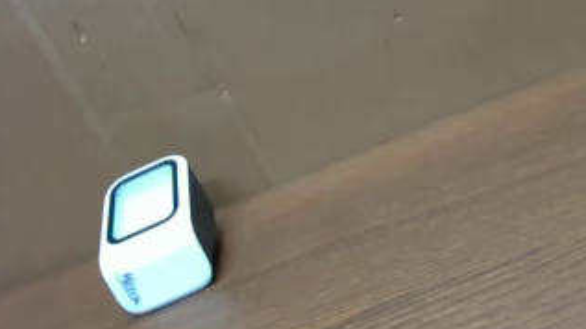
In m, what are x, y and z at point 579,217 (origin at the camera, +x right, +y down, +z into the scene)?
(0.195, 0.036, 0.389)

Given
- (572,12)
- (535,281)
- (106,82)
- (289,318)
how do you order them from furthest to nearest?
(106,82) > (572,12) > (289,318) > (535,281)

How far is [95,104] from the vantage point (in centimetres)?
65.7

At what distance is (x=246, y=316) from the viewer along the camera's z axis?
475mm

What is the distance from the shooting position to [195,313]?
1.696 feet

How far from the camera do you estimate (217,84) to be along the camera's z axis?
24.92 inches

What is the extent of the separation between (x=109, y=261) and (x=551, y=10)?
47.4cm

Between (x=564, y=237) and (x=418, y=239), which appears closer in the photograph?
(x=564, y=237)

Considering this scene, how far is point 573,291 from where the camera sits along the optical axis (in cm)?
33.6

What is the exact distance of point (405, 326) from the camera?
0.380 metres

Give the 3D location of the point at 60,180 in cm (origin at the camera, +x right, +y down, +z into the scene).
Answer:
(-25.8, 1.8, 70.2)

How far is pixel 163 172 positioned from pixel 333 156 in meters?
0.181

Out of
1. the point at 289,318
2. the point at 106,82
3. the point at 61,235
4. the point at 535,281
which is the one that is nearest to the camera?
the point at 535,281

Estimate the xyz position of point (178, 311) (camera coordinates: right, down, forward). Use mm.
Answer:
(-97, 127, 533)

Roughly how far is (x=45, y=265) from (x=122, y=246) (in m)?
0.268

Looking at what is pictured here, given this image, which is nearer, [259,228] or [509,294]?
[509,294]

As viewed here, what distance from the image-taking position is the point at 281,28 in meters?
0.600

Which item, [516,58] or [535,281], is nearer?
[535,281]

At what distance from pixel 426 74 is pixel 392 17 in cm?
6.9

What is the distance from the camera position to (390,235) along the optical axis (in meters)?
0.478

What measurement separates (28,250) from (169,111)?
26.0 centimetres

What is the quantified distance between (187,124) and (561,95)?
0.383 meters

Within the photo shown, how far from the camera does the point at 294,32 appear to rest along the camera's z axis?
0.600 meters
